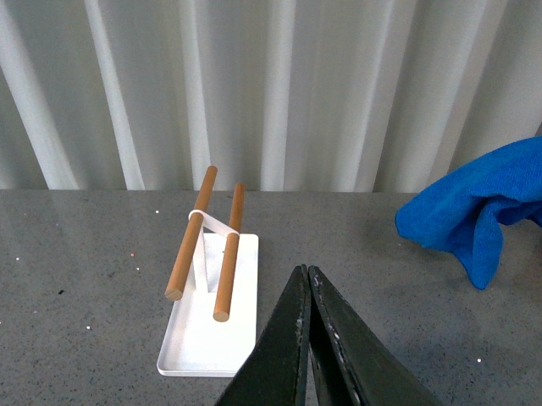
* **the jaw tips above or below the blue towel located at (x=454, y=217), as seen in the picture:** below
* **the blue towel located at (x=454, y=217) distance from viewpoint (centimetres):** 40
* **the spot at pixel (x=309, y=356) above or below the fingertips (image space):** below
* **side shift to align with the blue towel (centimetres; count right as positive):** 21
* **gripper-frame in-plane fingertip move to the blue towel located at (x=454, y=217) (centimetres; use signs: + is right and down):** 21, 14
